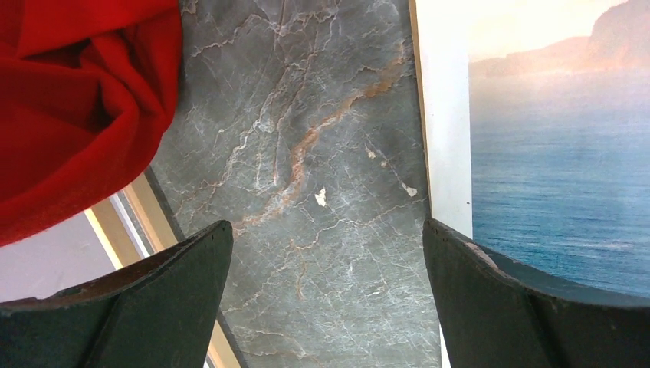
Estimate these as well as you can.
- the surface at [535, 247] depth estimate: 13.6 centimeters
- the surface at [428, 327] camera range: 17.6 centimeters
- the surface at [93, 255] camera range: 29.3 centimeters
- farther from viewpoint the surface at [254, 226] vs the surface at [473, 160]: the surface at [254, 226]
